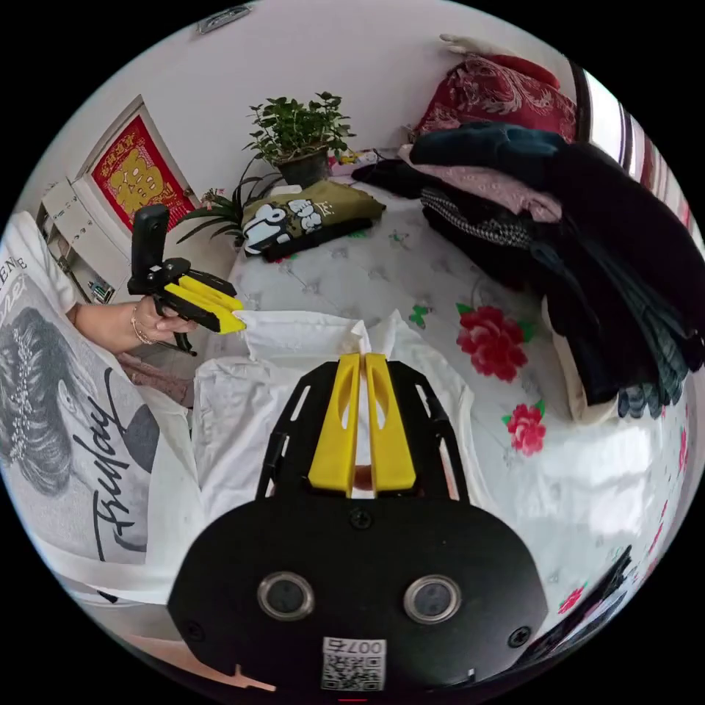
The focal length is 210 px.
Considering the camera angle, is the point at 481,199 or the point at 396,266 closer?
the point at 481,199

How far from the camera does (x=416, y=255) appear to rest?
1.525ft

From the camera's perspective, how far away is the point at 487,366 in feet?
1.073

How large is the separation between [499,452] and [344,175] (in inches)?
46.46

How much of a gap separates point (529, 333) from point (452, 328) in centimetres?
18.0

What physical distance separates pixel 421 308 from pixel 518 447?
31.3cm

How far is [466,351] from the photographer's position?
0.345 meters

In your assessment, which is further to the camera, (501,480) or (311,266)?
(311,266)

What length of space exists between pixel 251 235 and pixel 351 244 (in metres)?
0.279

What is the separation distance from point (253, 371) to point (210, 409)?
0.417ft

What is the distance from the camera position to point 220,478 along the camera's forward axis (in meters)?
0.299

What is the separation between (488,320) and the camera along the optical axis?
0.364 m

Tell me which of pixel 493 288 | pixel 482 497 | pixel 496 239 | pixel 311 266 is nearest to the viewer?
pixel 482 497

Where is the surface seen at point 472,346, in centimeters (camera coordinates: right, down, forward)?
(22.2, -3.0, 34.8)

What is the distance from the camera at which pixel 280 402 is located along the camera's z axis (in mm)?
349

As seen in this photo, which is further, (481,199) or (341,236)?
(341,236)

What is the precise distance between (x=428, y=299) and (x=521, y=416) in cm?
28.9

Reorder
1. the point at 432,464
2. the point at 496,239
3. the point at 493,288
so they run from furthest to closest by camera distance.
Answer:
the point at 493,288
the point at 496,239
the point at 432,464

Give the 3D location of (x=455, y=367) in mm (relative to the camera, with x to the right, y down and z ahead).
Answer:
(179, 9, 336)

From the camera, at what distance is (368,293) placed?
43.1 cm

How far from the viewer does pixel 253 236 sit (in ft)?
1.532

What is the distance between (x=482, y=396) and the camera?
0.308 m

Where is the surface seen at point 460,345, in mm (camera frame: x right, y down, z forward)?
(198, -31, 352)
